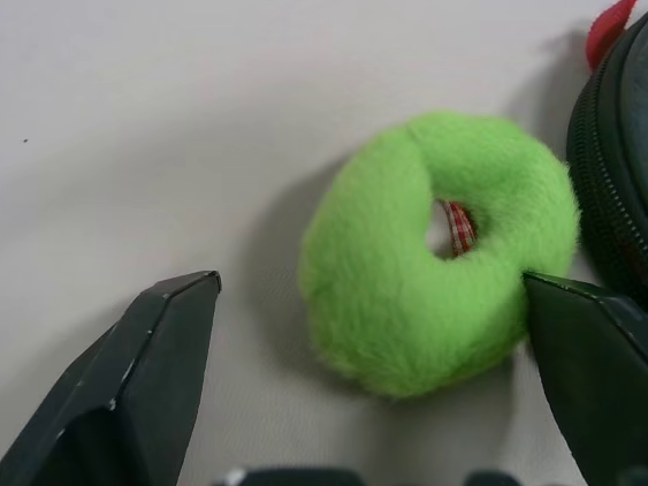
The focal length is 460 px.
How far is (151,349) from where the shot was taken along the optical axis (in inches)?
2.59

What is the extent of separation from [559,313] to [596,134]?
0.06 meters

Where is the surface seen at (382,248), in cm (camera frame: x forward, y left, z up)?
(8.5, -1.1, -0.1)

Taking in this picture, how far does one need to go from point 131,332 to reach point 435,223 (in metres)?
0.08

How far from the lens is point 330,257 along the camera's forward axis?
0.288 ft

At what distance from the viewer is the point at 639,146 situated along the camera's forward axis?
0.11 m

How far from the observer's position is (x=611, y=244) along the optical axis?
0.11 m

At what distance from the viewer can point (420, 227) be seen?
0.09 metres

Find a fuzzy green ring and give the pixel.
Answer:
(443, 249)

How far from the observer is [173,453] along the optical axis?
7.2cm

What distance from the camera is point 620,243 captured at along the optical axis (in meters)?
0.11

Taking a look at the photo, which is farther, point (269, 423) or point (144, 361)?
point (269, 423)

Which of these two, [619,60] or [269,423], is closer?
[269,423]

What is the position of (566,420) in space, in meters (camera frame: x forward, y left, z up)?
(0.079, -0.043, -0.032)

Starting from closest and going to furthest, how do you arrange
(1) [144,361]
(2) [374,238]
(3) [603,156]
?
(1) [144,361]
(2) [374,238]
(3) [603,156]

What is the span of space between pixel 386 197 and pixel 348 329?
2.7cm

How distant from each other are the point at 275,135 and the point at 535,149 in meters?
0.07

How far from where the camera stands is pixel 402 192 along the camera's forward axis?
9.1 centimetres
